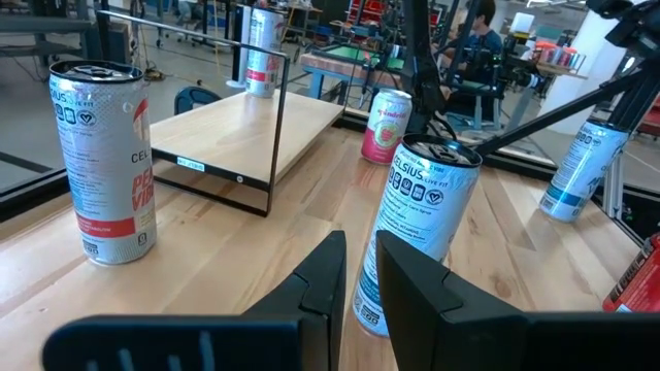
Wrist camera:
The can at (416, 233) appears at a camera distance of 8.7 inches.
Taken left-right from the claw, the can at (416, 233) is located 1.8 inches to the right.
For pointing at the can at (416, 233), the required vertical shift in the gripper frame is down.
